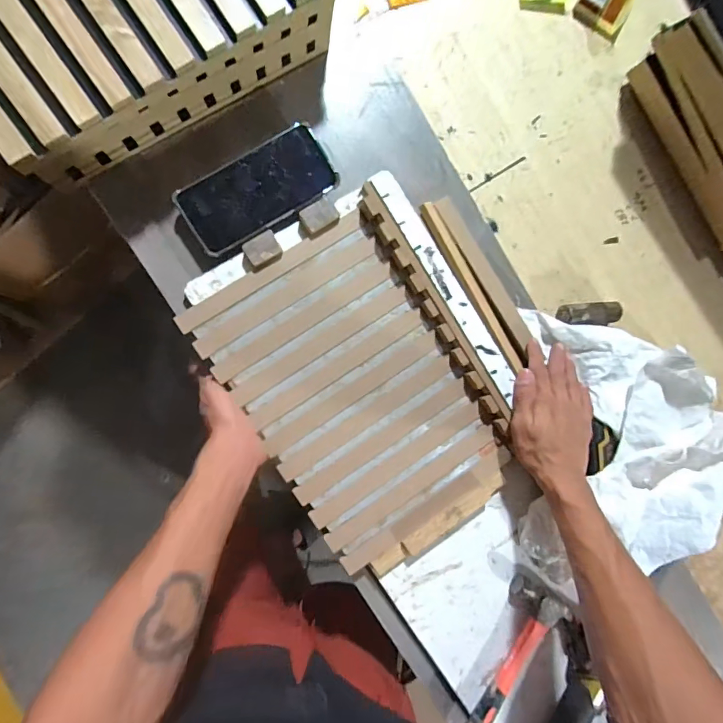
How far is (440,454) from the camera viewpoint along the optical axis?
0.489 meters

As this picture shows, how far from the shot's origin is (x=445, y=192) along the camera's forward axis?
51.5 centimetres

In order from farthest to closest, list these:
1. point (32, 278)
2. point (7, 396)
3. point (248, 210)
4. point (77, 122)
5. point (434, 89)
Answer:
1. point (7, 396)
2. point (32, 278)
3. point (434, 89)
4. point (248, 210)
5. point (77, 122)

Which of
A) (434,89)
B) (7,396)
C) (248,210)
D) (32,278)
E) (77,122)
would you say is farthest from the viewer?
(7,396)

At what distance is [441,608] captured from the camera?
496mm

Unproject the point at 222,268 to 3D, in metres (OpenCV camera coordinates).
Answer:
(-0.152, -0.102, 0.464)

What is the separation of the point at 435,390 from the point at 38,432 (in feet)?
3.814

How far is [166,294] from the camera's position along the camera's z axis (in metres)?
0.469

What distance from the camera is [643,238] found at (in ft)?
1.860

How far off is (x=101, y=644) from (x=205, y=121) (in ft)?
1.631

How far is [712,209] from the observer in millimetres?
551

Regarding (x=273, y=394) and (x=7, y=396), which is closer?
(x=273, y=394)

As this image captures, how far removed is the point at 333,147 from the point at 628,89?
0.406 metres

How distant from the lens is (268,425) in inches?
18.29

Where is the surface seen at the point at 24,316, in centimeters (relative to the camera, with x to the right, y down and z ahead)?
(-84.4, -11.2, 106.4)

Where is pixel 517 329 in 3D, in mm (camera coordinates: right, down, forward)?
(189, -39, 514)

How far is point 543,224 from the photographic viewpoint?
53.8 centimetres

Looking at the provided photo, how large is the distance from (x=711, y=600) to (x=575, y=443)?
0.377 metres

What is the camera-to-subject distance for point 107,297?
1.138 meters

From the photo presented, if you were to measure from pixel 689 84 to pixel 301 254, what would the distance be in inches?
19.54

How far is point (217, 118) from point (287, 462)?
39.2 cm

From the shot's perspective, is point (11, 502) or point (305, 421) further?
point (11, 502)

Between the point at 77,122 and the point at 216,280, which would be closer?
the point at 77,122
